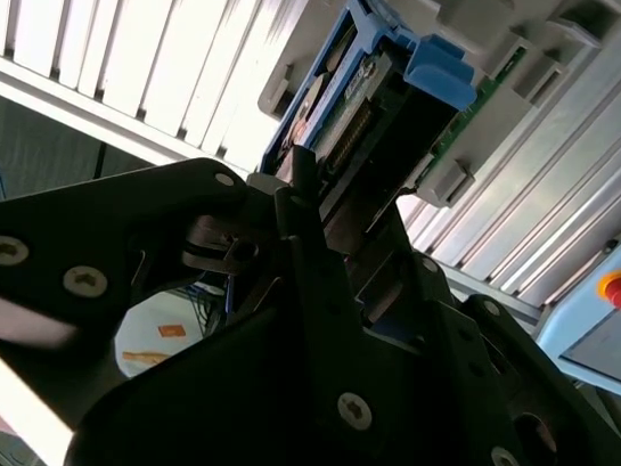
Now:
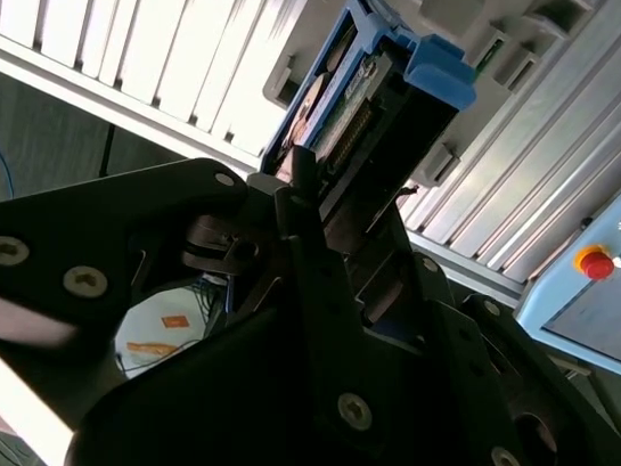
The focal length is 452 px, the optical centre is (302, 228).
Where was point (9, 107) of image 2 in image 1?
[0, 112]
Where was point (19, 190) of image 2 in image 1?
[12, 195]
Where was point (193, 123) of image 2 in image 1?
[181, 137]
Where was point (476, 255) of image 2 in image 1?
[489, 278]
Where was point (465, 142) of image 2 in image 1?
[480, 160]
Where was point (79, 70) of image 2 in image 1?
[56, 79]
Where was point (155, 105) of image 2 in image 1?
[140, 118]
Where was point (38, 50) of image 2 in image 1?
[10, 58]
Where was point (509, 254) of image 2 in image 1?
[525, 277]
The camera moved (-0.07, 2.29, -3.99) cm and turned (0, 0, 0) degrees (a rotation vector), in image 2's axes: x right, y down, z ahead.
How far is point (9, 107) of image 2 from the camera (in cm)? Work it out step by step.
In image 1: (0, 112)
Lens distortion: small
Corrected for the turn = (0, 112) rotated by (0, 0, 0) degrees = (0, 112)
Parallax in x = 0 - 9 = -9 px, too small to triangulate
Depth ~ 132.4 cm
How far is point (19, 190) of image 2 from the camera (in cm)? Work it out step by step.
In image 1: (12, 195)
Lens distortion: small
Corrected for the turn = (12, 195) rotated by (0, 0, 0) degrees = (12, 195)
Parallax in x = 12 - 19 = -7 px, too small to triangulate
Depth ~ 148.0 cm
